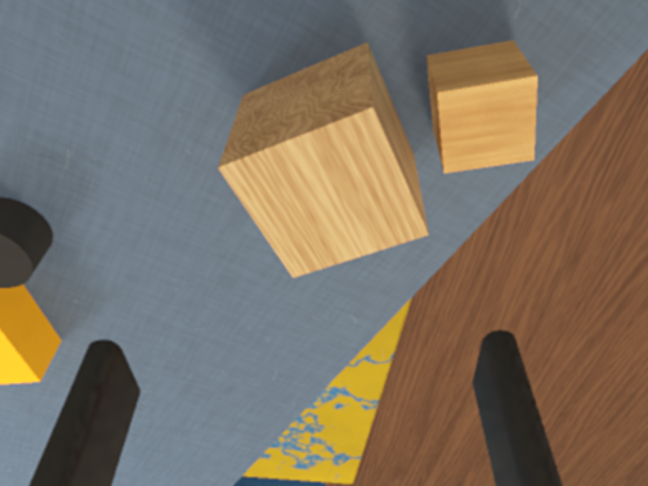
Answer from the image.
### Say the depth of the cube at (x=326, y=164). Use centimeters. Round it. Spell it out.
Eighteen centimetres.

### How far is the spot at (x=40, y=359) from where the picture was taken in centimeters? Round it. Spell it out.
Thirty-two centimetres.

### how much further back is the spot at (x=246, y=439) compared to the spot at (x=332, y=299)
Use centimeters. Round it. Spell it out.
Ten centimetres.

### camera to the spot at (x=20, y=357) distance pls
Use centimeters. Round it. Spell it out.
Thirty centimetres.

### How far is the spot at (x=54, y=78) from me, looking through this camera in centimeters? Round it. Spell it out.
Twenty-three centimetres.

